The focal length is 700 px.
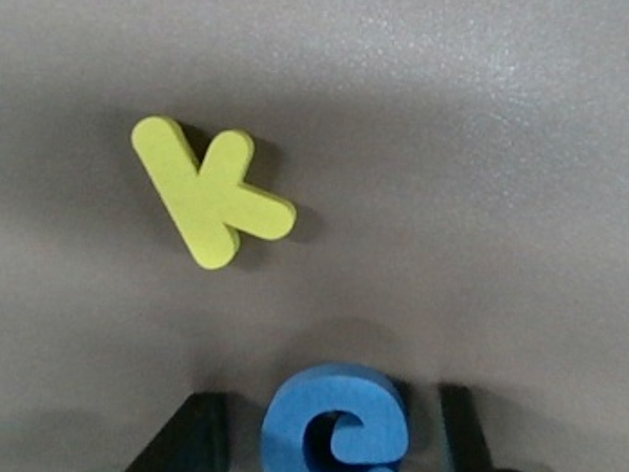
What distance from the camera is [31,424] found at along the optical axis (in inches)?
6.28

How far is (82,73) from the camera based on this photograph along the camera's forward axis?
145mm

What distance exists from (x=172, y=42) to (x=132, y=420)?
8.1 centimetres

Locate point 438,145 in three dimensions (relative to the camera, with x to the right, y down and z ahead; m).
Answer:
(0.026, -0.019, 0.143)

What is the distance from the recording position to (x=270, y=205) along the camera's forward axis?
0.463 ft

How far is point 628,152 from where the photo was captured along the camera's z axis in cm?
14.1

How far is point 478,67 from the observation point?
0.14m

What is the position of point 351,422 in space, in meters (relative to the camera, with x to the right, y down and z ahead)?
(0.008, 0.039, 0.150)

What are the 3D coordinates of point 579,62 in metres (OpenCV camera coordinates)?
(0.055, -0.036, 0.138)

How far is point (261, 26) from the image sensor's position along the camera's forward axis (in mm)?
141

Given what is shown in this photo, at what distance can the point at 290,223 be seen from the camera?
0.14 m

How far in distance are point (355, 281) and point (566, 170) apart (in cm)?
5.0

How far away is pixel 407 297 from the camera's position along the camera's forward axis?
150 mm

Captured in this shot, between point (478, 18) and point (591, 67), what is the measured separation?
1.02 inches

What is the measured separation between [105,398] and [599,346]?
107mm

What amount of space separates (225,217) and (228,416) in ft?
0.15

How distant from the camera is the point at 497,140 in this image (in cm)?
14.2
